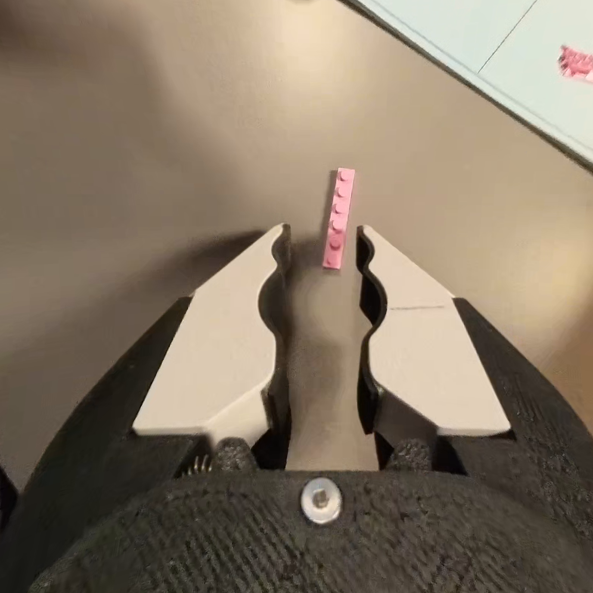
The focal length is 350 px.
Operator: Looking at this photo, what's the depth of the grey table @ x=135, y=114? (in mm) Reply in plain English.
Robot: The depth of the grey table @ x=135, y=114 is 170 mm.
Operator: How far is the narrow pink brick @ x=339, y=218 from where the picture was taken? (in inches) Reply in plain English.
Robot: The distance from the camera to the narrow pink brick @ x=339, y=218 is 6.2 in.
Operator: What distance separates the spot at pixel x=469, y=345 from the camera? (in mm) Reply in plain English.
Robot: The spot at pixel x=469, y=345 has a depth from the camera of 79 mm.
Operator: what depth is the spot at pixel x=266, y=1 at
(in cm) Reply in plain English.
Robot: The distance from the camera to the spot at pixel x=266, y=1 is 16.8 cm.
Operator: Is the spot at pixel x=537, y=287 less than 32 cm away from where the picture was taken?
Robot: yes
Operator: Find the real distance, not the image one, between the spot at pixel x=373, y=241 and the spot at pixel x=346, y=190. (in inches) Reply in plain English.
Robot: The segment joining the spot at pixel x=373, y=241 and the spot at pixel x=346, y=190 has a length of 2.0 in.
